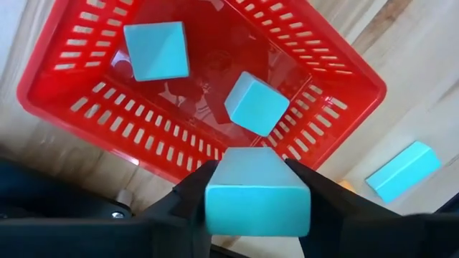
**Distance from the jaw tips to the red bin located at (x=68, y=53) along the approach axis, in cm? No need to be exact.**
2 cm

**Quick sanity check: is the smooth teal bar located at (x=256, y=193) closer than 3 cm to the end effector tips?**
No

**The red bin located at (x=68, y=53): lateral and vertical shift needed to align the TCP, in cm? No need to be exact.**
9 cm left, 5 cm up

